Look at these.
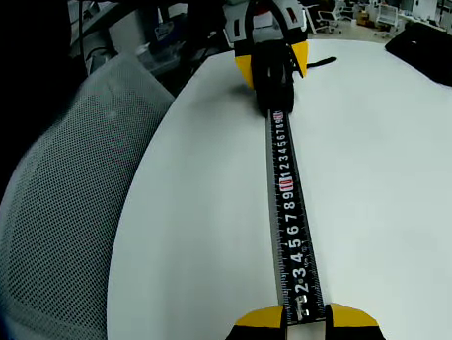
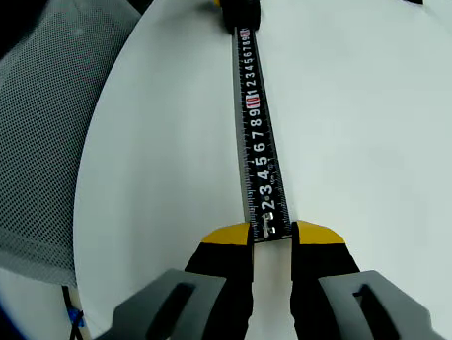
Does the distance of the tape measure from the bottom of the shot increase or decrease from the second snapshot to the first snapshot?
decrease

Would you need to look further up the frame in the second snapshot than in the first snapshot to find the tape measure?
yes

